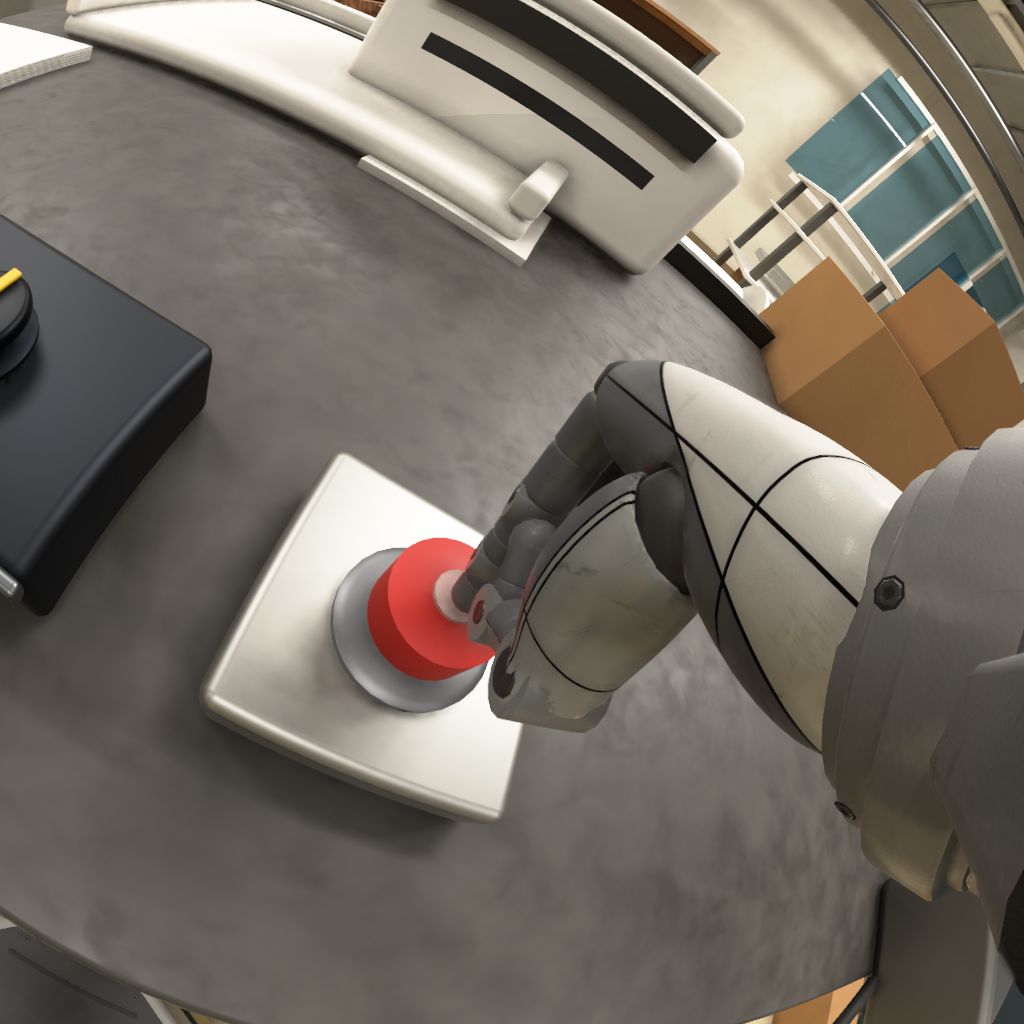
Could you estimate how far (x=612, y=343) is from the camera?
1.938ft

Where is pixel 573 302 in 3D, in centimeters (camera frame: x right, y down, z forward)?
(7.6, -26.0, 58.9)

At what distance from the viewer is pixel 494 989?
19.0cm

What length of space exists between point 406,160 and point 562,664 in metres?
0.62

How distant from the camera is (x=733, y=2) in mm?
2986

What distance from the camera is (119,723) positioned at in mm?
167

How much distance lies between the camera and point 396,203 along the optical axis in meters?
0.49

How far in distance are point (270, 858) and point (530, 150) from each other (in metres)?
0.82

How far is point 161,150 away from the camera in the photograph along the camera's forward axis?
0.33 m

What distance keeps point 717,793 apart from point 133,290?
1.917ft

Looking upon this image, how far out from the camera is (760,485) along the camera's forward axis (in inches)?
2.63

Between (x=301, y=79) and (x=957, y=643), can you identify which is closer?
(x=957, y=643)

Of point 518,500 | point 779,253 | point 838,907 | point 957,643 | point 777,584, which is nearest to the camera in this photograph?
point 957,643

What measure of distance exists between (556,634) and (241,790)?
7.61 inches

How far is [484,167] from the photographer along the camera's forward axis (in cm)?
56.8

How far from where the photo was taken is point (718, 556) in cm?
6.9

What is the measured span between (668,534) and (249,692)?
175mm

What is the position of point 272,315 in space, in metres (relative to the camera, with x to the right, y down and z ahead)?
(-0.175, -0.144, 0.323)

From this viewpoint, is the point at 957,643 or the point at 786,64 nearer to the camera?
the point at 957,643

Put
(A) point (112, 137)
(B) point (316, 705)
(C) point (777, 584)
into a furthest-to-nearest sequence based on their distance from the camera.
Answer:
1. (A) point (112, 137)
2. (B) point (316, 705)
3. (C) point (777, 584)

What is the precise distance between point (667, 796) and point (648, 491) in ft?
1.06

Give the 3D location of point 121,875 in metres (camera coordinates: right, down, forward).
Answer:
(-0.171, 0.159, 0.133)

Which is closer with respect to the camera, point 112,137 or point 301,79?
point 112,137
